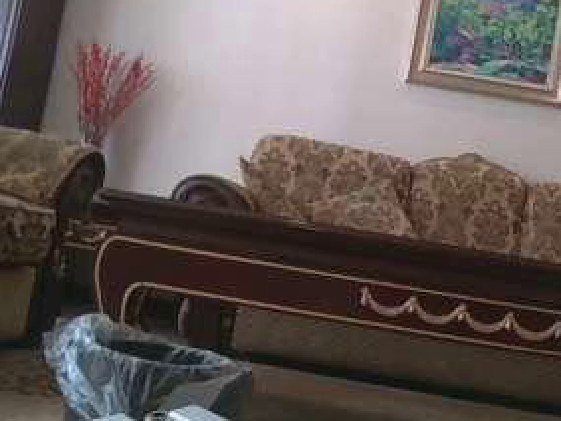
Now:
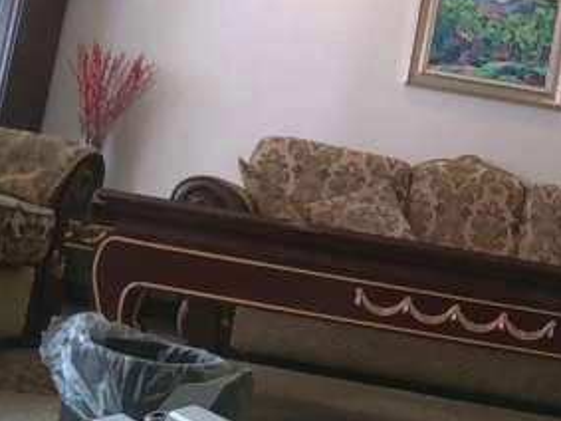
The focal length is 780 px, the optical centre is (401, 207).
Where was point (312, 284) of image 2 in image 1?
[316, 284]
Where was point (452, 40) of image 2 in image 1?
[453, 38]
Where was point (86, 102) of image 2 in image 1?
[85, 101]
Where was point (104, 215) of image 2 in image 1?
[105, 215]
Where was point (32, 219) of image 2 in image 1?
[33, 219]
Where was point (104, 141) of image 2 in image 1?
[104, 141]
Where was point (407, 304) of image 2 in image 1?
[413, 304]
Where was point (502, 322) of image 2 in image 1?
[509, 322]
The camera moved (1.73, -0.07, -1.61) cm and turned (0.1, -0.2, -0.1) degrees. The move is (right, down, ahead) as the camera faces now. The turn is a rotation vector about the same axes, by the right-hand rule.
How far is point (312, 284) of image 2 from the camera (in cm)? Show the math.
Match in image 1: (316, 284)
Lens distortion: small
Corrected for the turn = (316, 284) rotated by (-0.1, 0.2, 0.1) degrees = (319, 285)
Shift in x = 319 − 312 = 7 px, too small to triangulate
Estimated depth ≈ 176.8 cm
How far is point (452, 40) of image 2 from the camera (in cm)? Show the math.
Match in image 1: (453, 38)
Lens distortion: small
Corrected for the turn = (453, 38) rotated by (-0.1, 0.2, 0.1) degrees = (456, 39)
Shift in x = 456 − 452 = 4 px, too small to triangulate
Estimated depth ≈ 393.6 cm
